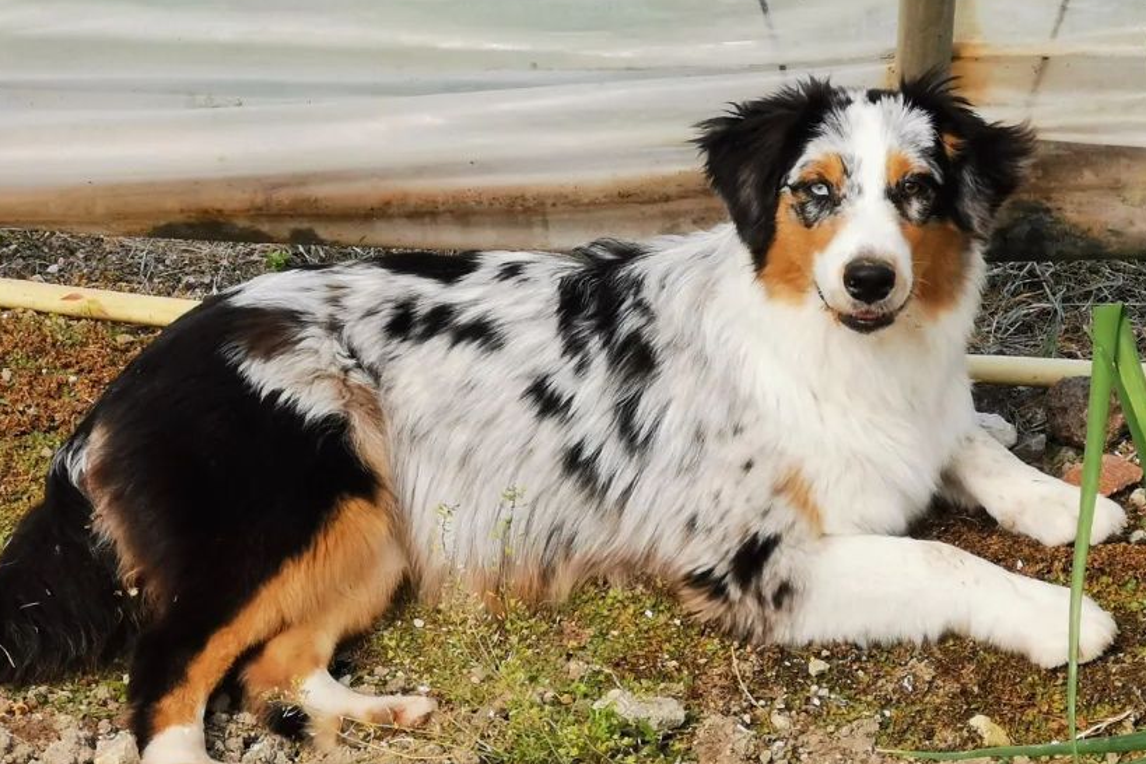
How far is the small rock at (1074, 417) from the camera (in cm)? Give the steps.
Edges: (1044, 413), (1122, 413)
True size: about 20.2 cm
Size in the image = 1122 - 1044 = 78 px
Focal length: about 1780 px
Depth = focal length * true size / size in the image = 1780 * 20.2 / 78 = 461.0 cm
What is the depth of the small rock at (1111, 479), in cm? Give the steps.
Edges: (1076, 462), (1139, 484)
True size: about 16.3 cm
Size in the image = sqrt((1139 - 1076)^2 + (484 - 462)^2) = 67 px
Depth = focal length * true size / size in the image = 1780 * 16.3 / 67 = 433.0 cm
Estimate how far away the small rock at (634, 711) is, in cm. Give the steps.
Edges: (593, 703), (686, 720)
True size: about 19.9 cm
Size in the image = sqrt((686 - 593)^2 + (720 - 703)^2) = 95 px
Depth = focal length * true size / size in the image = 1780 * 19.9 / 95 = 372.9 cm
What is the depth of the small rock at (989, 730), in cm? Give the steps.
Edges: (977, 713), (1000, 747)
True size: about 8.4 cm
Size in the image = sqrt((1000 - 977)^2 + (747 - 713)^2) = 41 px
Depth = focal length * true size / size in the image = 1780 * 8.4 / 41 = 364.7 cm
